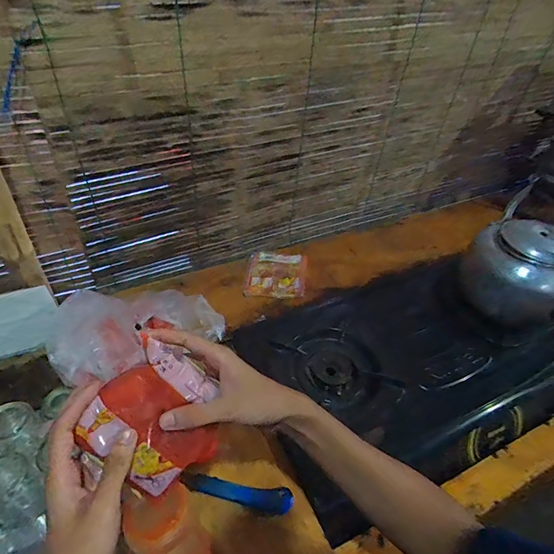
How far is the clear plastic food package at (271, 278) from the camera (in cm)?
86.8
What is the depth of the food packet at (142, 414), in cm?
34.4
